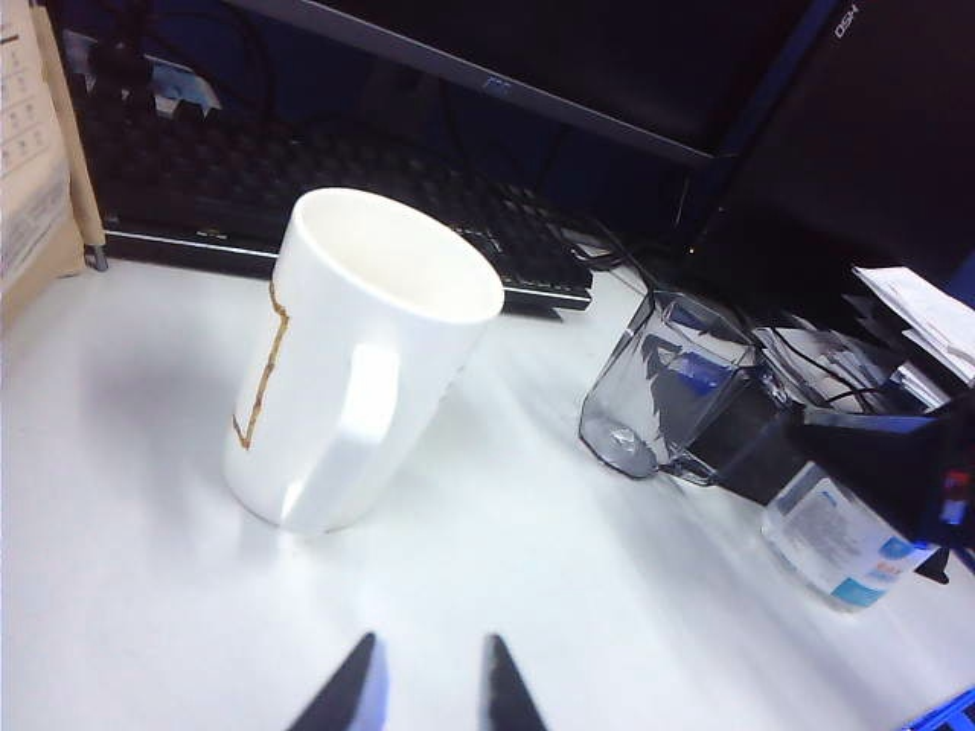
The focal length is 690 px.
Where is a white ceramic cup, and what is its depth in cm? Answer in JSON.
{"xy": [358, 358], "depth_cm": 22.8}
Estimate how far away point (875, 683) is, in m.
0.392
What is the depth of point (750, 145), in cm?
68.5
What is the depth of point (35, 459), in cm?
25.8
